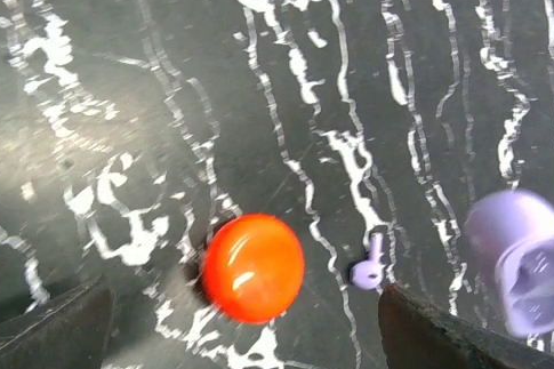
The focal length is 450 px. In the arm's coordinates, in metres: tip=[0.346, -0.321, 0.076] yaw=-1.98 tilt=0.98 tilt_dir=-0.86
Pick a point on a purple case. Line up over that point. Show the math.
Purple case: at (550, 271)
Spot straight below the gripper: (173, 273)
Gap right in the picture ≈ 0.052 m
Gap up in the picture ≈ 0.011 m
Picture right, in the arm's axes = (cos(yaw), sin(yaw)) = (cos(-1.98), sin(-1.98)) = (-0.398, -0.917)
Picture up, in the arm's axes = (-sin(yaw), cos(yaw)) = (0.917, -0.398)
Move = gap right * picture right + gap up * picture up = 0.052 * (-0.398, -0.917) + 0.011 * (0.917, -0.398) = (-0.011, -0.052) m
Goal = tip + move = (0.346, -0.321) + (-0.011, -0.052) = (0.335, -0.373) m
Distance to move = sqrt((-0.011)^2 + (-0.052)^2) = 0.053 m
Lined up before the move (within 0.02 m)? 0.053 >= 0.02, so no
